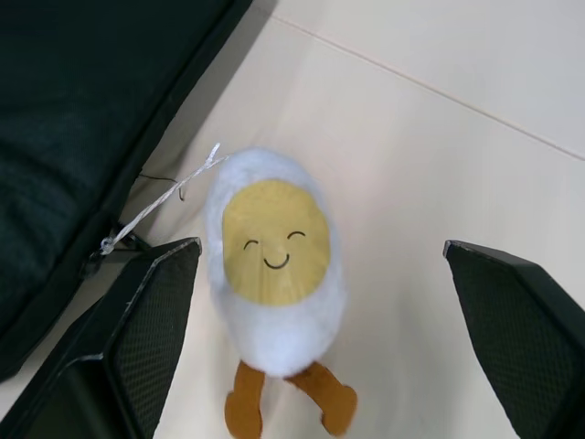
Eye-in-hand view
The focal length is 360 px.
Judging by eye, the egg plush @ [273, 266] is 11.6 cm from the camera.
The z-distance from the camera to the surface at [78, 267] is 12.5 cm.
Relative to the camera, the surface at [406, 87] sits at a depth of 20.6 cm.
Measured from the camera, the surface at [315, 149] is 18.1 cm away.
Seen from the camera, the surface at [223, 413] lies at a depth of 12.6 cm.
The surface at [355, 393] lies at roughly 13.0 cm from the camera.
Relative to the camera, the surface at [303, 377] sits at a depth of 13.0 cm.
The depth of the surface at [333, 327] is 12.8 cm.
